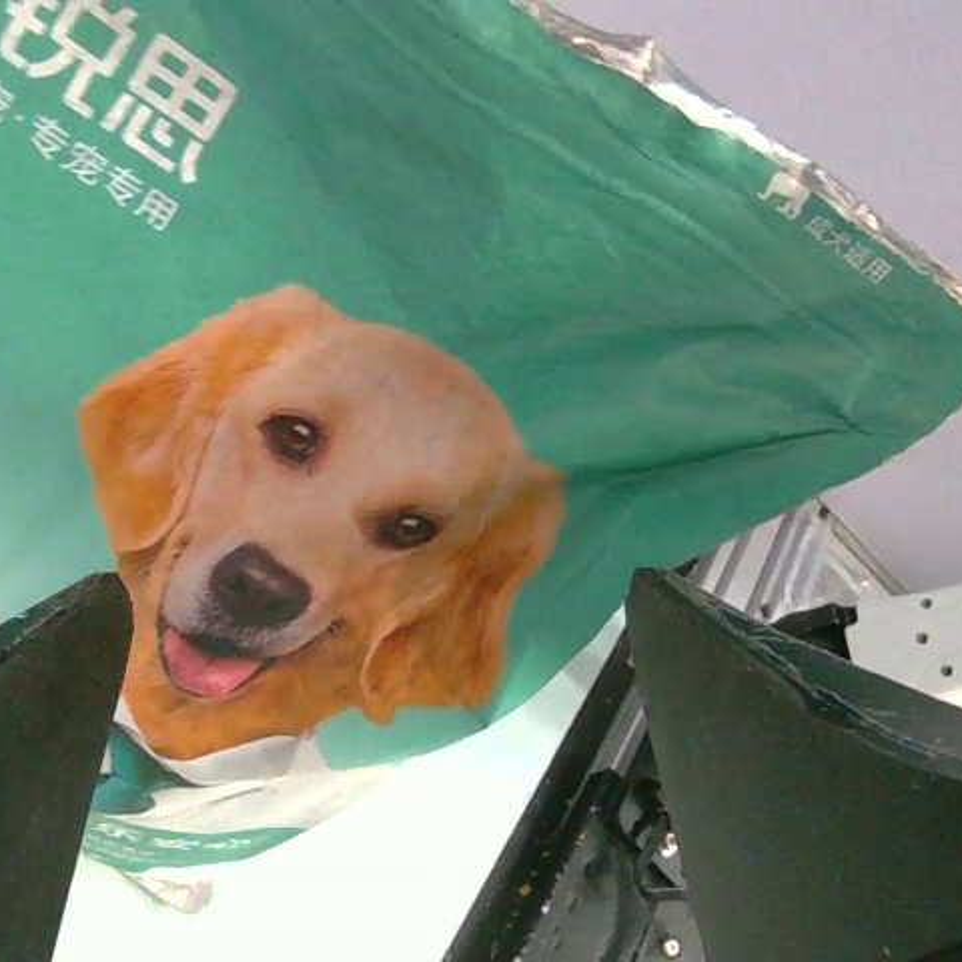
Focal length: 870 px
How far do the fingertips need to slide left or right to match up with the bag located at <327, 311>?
left 0.4 inches
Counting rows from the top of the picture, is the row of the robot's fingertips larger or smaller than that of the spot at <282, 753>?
smaller
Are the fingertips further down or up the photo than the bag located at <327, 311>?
down
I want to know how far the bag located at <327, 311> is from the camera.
6.9 inches
